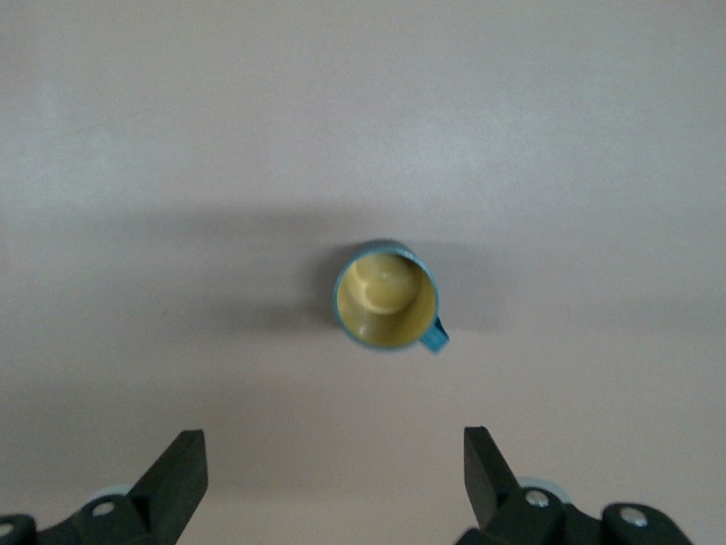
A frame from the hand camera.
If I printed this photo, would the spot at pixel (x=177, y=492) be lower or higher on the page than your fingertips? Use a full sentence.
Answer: In the photo, the spot at pixel (x=177, y=492) appears lower than the fingertips.
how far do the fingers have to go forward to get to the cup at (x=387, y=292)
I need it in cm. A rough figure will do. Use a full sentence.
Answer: The remaining forward travel before the fingers are even with the cup at (x=387, y=292) is 27 cm.
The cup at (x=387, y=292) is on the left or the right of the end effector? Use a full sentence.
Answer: With the gripper as reference, the cup at (x=387, y=292) sits to the right.
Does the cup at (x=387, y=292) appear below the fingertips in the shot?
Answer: No.
